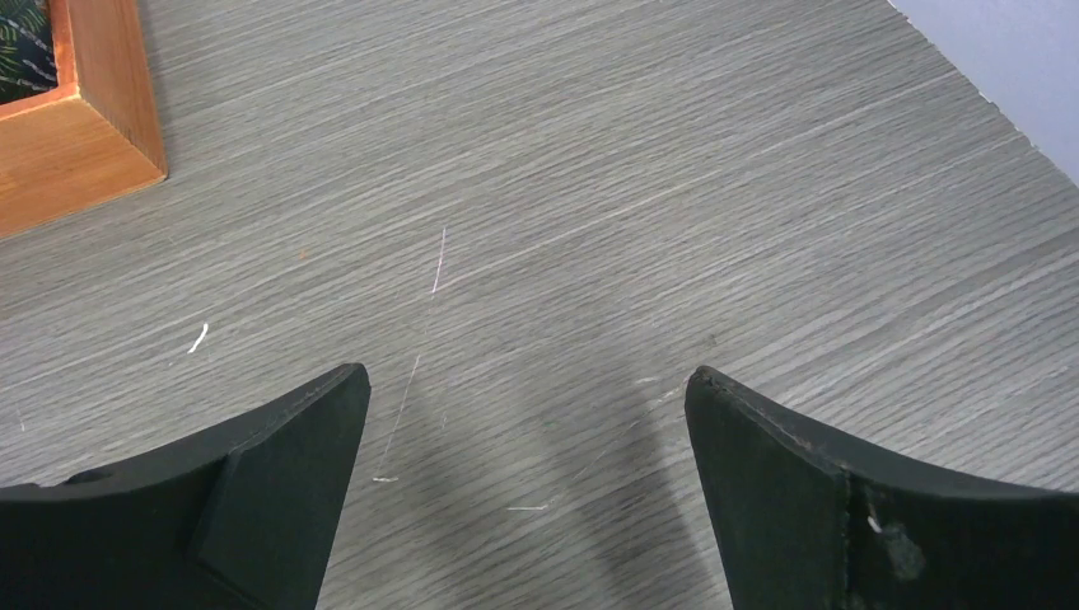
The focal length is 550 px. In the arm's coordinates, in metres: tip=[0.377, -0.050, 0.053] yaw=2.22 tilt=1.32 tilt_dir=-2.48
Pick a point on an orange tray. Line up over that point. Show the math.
Orange tray: pixel (78, 154)
Going straight down, the gripper lands at: (529, 417)
Error right in the image ≈ -0.168 m
Error up in the image ≈ 0.093 m
Image right, in the arm's axes = (cos(yaw), sin(yaw)) = (cos(2.22), sin(2.22)) = (-0.605, 0.797)
Image up, in the arm's axes = (-sin(yaw), cos(yaw)) = (-0.797, -0.605)
Move = error right * image right + error up * image up = -0.168 * (-0.605, 0.797) + 0.093 * (-0.797, -0.605) = (0.028, -0.190) m
Goal = tip + move = (0.377, -0.050) + (0.028, -0.190) = (0.405, -0.240) m
Length of the move = sqrt(0.028^2 + (-0.190)^2) = 0.192 m
Lined up before moving (within 0.02 m)? 0.192 >= 0.02, so no
